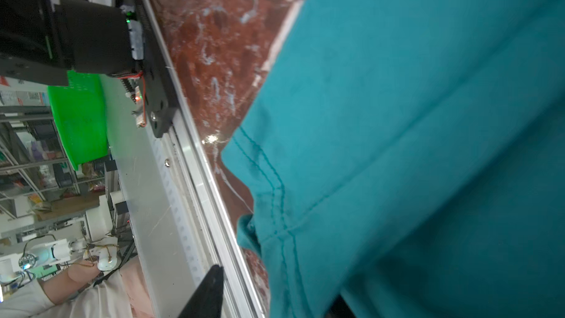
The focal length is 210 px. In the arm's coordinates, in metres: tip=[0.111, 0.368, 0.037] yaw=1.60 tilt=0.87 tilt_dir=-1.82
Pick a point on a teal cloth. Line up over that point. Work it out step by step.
Teal cloth: at (397, 35)
Spot straight below the gripper: (300, 245)
Offset right in the image ≈ 0.036 m
Offset up in the image ≈ 0.089 m
Image right, in the arm's axes = (cos(yaw), sin(yaw)) = (cos(1.60), sin(1.60)) = (-0.029, 1.000)
Image up, in the arm's axes = (-sin(yaw), cos(yaw)) = (-1.000, -0.029)
Move = offset right × image right + offset up × image up = 0.036 × (-0.029, 1.000) + 0.089 × (-1.000, -0.029) = (-0.090, 0.033) m
Goal = tip + move = (0.111, 0.368) + (-0.090, 0.033) = (0.021, 0.401) m
Distance to move = √((-0.090)² + 0.033²) = 0.096 m
Lined up before moving (within 0.02 m)? 0.096 ≥ 0.02, so no
